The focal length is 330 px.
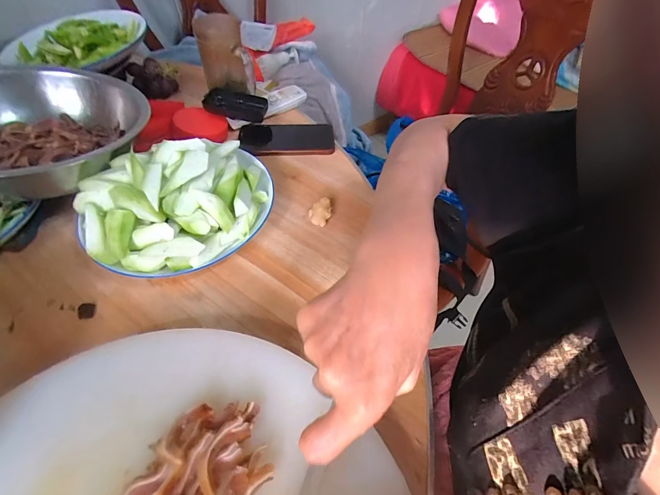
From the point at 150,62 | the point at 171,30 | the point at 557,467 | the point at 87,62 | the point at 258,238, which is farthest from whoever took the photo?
the point at 171,30

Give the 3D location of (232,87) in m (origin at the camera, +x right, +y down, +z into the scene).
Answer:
(-0.172, -0.282, 0.580)

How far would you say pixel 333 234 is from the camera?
45.1 centimetres

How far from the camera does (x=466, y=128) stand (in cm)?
31.8

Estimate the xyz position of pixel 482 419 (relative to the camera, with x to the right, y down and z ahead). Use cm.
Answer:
(11.3, 12.7, 24.4)

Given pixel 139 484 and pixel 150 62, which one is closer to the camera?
pixel 139 484

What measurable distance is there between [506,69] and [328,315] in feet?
2.575

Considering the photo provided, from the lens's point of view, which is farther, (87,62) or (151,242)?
(87,62)

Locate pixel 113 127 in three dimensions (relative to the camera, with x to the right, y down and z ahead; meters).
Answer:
(-0.342, -0.189, 0.522)

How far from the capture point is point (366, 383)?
7.45 inches

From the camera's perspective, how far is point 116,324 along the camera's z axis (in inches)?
14.50

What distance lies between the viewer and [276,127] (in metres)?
0.586

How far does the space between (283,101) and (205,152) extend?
0.269 metres

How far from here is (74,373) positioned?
11.55 inches

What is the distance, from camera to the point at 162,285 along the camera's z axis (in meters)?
0.396

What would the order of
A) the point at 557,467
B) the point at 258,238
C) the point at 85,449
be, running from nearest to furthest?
the point at 557,467, the point at 85,449, the point at 258,238

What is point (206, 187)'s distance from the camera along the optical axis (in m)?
0.407

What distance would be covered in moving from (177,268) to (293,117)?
360mm

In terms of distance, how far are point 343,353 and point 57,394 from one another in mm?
264

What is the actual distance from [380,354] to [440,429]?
0.205 meters

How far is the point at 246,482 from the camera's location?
0.800ft

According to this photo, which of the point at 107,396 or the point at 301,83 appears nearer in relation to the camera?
the point at 107,396

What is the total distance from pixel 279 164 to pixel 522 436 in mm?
459
